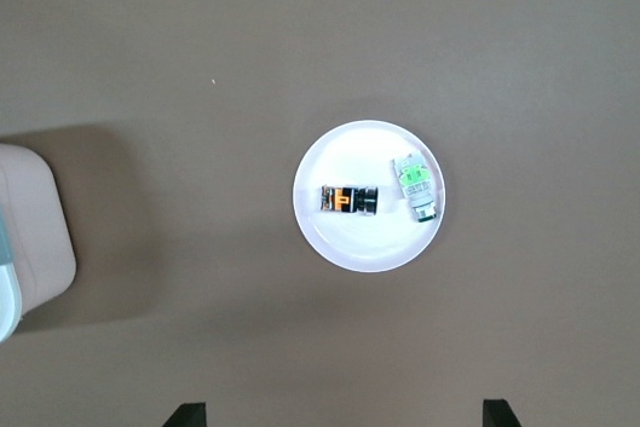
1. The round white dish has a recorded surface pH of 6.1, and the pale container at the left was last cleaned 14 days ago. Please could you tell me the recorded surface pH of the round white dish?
The recorded surface pH of the round white dish is 6.1.
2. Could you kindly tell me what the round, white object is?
It looks like a shallow white plate.
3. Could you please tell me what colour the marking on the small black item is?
The small black item has an orange marking on it.
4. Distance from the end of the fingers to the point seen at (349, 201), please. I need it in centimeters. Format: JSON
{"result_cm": 40.0}
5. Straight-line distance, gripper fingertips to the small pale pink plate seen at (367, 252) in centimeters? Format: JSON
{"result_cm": 42.9}
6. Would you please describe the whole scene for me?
A round white plate sits on a plain grey-brown surface, holding two small items, one black and orange and the other pale with green markings. At the left edge there is part of a pale container with light blue parts, casting a shadow. Two dark tips are visible along the bottom edge.
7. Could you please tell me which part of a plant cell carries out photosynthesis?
Photosynthesis takes place in the chloroplasts.
